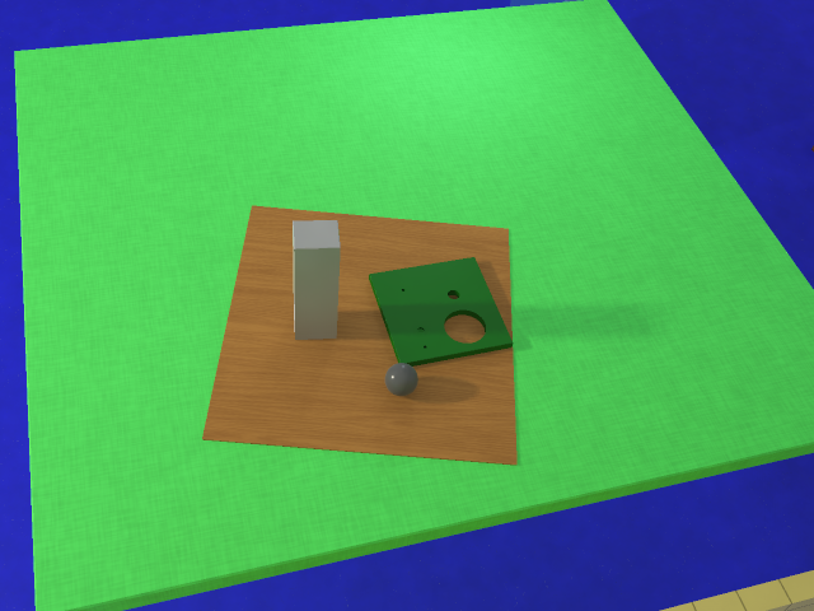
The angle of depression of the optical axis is 50 degrees.
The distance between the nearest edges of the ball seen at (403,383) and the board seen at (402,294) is 0.5in.
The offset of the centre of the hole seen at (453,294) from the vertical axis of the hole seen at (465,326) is 2.1in.
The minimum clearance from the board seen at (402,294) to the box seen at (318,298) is 2.3in.
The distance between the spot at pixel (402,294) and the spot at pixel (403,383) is 6.2in.
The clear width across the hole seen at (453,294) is 0.6in.
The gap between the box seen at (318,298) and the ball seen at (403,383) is 3.4in.
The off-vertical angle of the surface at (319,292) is 0 degrees.
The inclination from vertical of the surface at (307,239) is 90 degrees.
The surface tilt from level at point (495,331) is 0 degrees.
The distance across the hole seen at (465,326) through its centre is 2.1in.
